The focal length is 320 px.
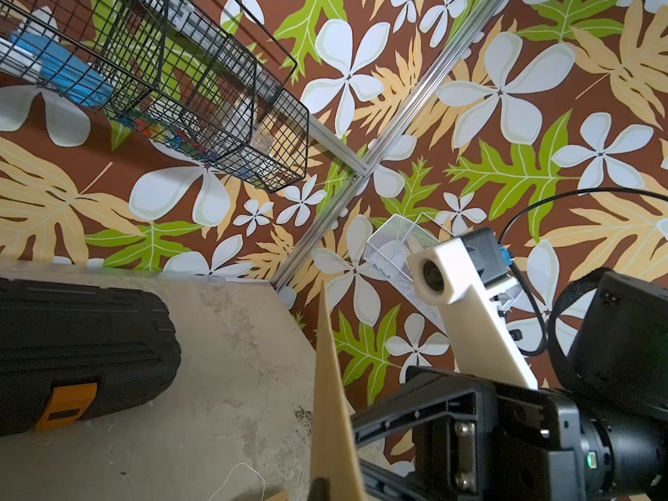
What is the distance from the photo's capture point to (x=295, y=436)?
0.522m

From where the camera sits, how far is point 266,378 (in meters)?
0.572

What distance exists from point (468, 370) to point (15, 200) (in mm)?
539

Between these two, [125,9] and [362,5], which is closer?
[125,9]

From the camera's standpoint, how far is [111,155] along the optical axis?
0.439m

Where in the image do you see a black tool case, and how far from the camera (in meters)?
[3,357], 0.281 meters

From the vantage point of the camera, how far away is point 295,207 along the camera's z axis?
0.760m

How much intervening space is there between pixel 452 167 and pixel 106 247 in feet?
2.205

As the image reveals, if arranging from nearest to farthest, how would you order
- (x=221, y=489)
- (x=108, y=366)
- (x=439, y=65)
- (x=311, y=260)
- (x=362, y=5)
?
(x=108, y=366) < (x=221, y=489) < (x=362, y=5) < (x=439, y=65) < (x=311, y=260)

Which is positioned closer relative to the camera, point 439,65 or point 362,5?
point 362,5

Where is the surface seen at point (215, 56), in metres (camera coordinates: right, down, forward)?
(-0.151, -0.232, 0.406)

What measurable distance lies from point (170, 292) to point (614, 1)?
3.115ft

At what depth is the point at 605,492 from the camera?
0.566 ft

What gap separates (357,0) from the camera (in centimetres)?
50.8

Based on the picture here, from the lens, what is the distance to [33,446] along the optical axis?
30.2 cm

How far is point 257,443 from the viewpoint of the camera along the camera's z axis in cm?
46.5

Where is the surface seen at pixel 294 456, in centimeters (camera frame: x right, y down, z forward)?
(-5.9, 28.9, 49.2)

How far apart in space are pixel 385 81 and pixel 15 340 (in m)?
0.679
